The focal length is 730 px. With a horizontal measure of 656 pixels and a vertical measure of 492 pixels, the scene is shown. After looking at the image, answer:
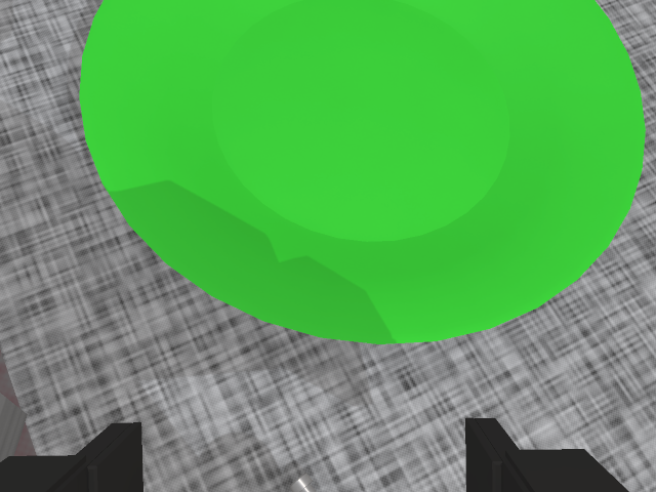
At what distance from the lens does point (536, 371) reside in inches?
8.85

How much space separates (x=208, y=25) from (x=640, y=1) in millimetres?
177

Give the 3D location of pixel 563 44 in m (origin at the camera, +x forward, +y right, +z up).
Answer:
(0.264, 0.086, 0.073)

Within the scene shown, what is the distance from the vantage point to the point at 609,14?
0.294m

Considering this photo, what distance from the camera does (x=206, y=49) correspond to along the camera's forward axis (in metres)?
0.258

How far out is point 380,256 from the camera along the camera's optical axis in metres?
0.229

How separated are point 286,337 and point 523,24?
149 millimetres

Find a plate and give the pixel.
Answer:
(367, 153)

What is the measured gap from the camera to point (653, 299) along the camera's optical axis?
24.0 centimetres

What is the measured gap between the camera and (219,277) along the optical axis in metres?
0.207

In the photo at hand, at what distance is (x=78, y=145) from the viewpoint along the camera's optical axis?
24.4 centimetres

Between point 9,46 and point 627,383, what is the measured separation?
239mm

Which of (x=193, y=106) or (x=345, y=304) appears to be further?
(x=193, y=106)

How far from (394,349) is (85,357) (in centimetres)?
9.2

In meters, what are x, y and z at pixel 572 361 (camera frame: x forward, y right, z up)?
(0.228, 0.077, -0.036)

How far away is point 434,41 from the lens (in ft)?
0.898
